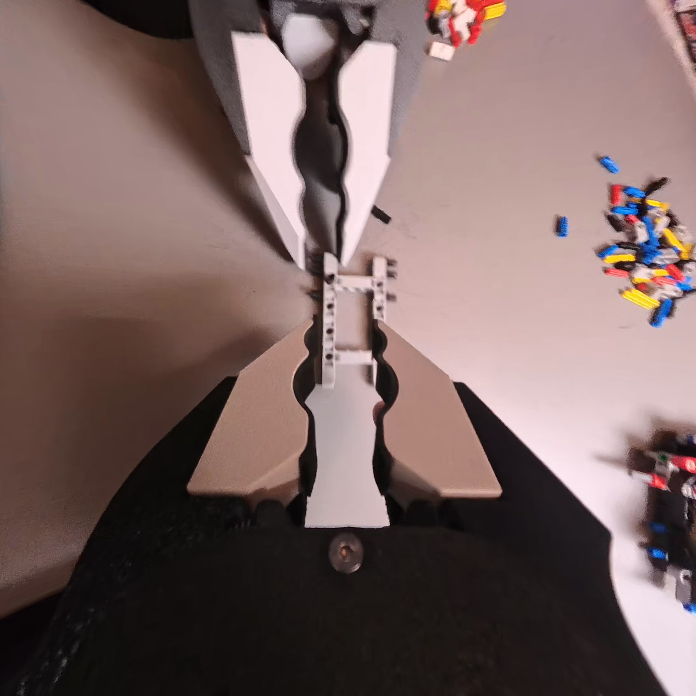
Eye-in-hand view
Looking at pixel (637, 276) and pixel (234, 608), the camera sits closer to pixel (234, 608).
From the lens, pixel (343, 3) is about 11.4 centimetres away.
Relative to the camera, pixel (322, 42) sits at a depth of 13.7 centimetres.
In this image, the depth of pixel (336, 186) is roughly 20.3 centimetres.
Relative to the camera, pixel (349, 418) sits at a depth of 18.7 centimetres.
